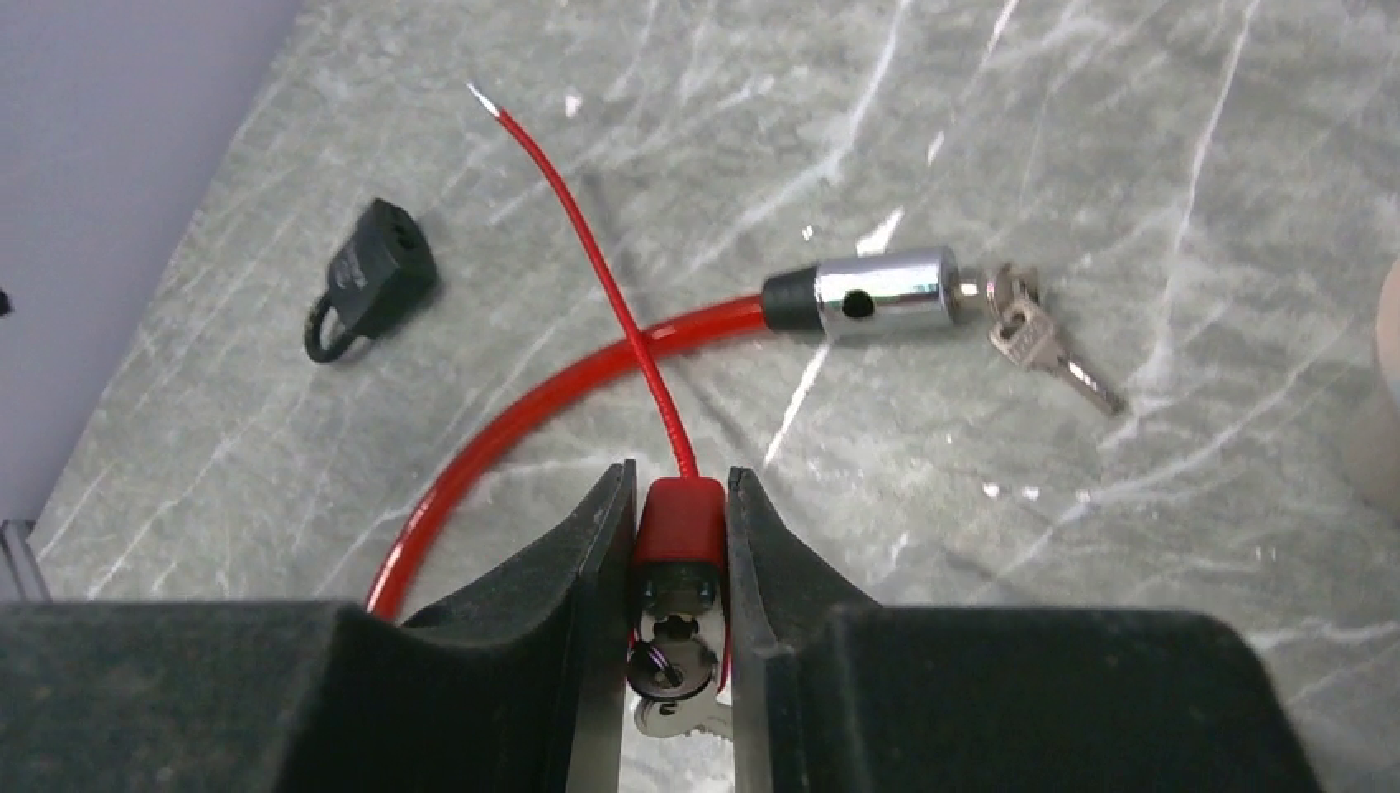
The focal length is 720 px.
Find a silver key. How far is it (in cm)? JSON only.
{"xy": [1022, 334], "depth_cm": 21.0}
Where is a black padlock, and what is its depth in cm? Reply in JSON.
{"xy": [382, 273], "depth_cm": 34.1}
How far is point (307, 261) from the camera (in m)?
0.426
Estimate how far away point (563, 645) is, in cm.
7.8
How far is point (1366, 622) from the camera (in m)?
0.163
